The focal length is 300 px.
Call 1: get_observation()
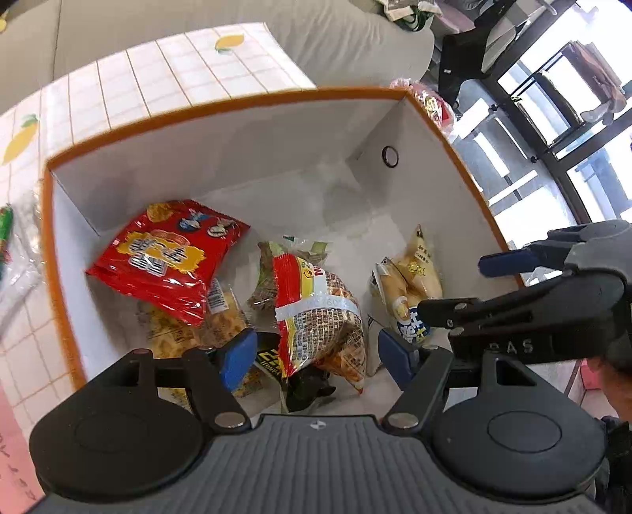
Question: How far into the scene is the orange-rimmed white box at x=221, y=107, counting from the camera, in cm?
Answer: 16 cm.

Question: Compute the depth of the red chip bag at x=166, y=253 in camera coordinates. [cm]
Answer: 18 cm.

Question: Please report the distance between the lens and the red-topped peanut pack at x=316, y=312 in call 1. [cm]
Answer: 17 cm.

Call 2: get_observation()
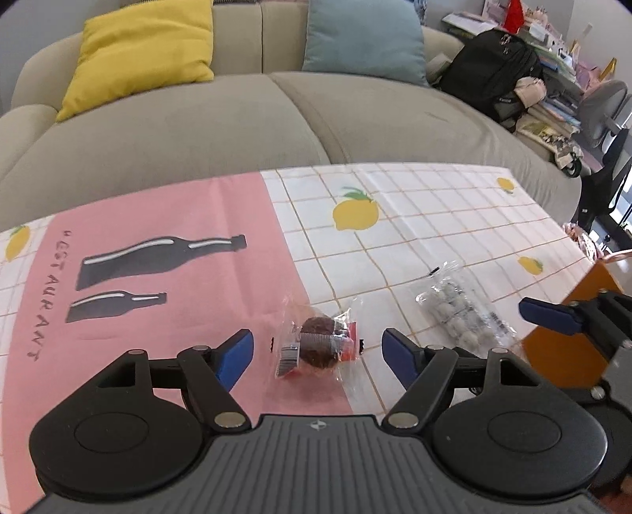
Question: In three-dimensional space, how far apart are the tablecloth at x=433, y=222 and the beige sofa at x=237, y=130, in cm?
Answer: 34 cm.

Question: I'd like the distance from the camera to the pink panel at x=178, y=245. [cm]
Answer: 26 cm.

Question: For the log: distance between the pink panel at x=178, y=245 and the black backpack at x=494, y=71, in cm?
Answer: 107 cm.

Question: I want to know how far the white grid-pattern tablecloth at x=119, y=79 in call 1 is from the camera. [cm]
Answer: 27 cm.

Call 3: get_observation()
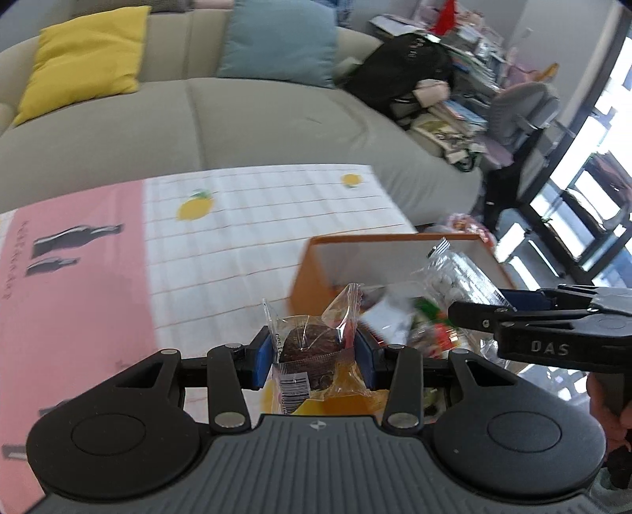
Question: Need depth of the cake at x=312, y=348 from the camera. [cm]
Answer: 14 cm.

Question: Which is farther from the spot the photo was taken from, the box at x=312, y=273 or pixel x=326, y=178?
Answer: Pixel x=326, y=178.

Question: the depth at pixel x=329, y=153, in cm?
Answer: 67 cm.

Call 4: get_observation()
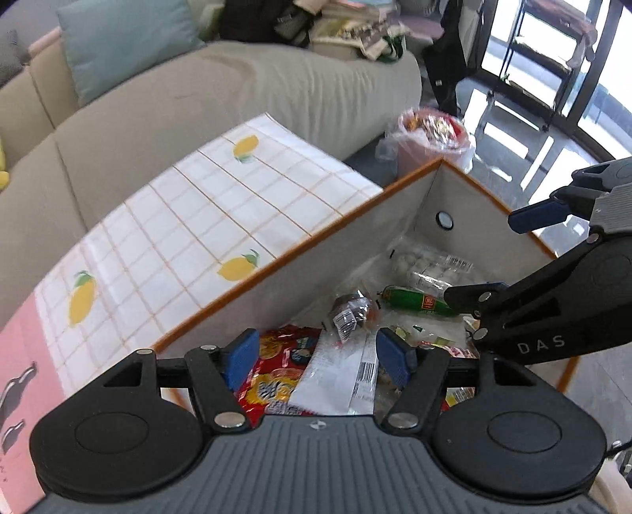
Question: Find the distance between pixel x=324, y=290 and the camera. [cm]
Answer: 29 cm.

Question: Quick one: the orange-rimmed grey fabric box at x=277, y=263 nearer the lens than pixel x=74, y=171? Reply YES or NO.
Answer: YES.

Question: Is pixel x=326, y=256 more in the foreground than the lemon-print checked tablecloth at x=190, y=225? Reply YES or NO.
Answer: YES.

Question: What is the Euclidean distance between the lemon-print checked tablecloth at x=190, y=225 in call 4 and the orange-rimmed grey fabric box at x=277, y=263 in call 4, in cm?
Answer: 22 cm.

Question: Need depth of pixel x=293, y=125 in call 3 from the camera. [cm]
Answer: 70 cm.

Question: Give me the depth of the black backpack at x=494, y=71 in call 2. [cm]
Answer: 71 cm.

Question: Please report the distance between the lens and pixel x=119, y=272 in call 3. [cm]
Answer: 33 cm.

